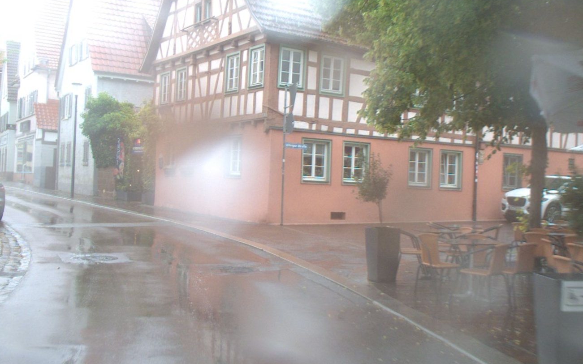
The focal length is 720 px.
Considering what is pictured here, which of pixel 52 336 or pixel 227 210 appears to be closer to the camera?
pixel 52 336

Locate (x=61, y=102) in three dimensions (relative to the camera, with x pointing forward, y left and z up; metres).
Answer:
(41.18, 13.18, 4.34)

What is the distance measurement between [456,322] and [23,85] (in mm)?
52916

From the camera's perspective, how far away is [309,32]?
71.8 ft

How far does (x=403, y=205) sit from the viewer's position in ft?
78.7

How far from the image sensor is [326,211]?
878 inches

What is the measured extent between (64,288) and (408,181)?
52.9ft

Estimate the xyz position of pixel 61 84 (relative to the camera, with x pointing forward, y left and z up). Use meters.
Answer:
(41.31, 13.19, 5.33)

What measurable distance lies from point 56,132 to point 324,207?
2883 centimetres

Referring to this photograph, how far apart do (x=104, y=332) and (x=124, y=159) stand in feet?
84.9

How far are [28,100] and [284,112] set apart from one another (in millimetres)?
36948

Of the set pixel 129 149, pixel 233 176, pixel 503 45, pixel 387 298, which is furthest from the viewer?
pixel 129 149

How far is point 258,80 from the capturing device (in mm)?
21946

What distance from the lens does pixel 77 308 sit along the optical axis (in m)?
8.14

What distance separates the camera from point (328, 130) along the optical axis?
2247cm

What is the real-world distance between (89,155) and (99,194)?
2.44m

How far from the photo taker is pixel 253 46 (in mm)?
22187

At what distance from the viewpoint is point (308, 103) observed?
22.0 m

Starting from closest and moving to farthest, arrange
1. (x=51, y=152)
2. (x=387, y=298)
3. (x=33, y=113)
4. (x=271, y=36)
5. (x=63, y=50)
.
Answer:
(x=387, y=298), (x=271, y=36), (x=63, y=50), (x=51, y=152), (x=33, y=113)

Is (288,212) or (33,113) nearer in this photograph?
(288,212)

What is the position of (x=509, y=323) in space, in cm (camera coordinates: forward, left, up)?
(765, -230, -142)

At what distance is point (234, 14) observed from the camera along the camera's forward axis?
908 inches

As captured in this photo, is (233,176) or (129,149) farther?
(129,149)
